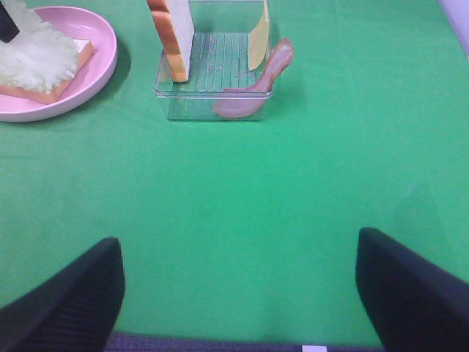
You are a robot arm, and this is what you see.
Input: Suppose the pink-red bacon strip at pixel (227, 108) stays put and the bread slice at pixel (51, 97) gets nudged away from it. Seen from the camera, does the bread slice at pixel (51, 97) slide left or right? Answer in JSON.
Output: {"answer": "left"}
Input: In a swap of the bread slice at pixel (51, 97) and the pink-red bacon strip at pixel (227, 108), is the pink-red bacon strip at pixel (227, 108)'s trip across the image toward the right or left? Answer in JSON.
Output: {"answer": "left"}
